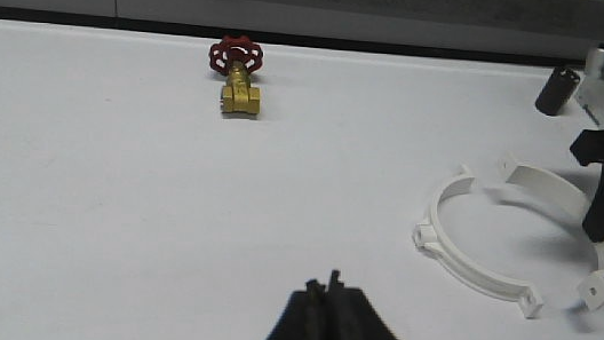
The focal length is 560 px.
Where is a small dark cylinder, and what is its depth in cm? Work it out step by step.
Position in the image: (554, 88)
Opposite edges: (544, 113), (570, 69)
Apparent size = sqrt((570 - 544)**2 + (113 - 69)**2) = 51 px
Physical size ~ 5.3 cm
Distance = focal length * physical size / apparent size = 560 * 5.3 / 51 = 58.2 cm
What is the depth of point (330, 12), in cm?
61.0
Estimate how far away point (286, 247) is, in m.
0.43
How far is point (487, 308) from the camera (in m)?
0.42
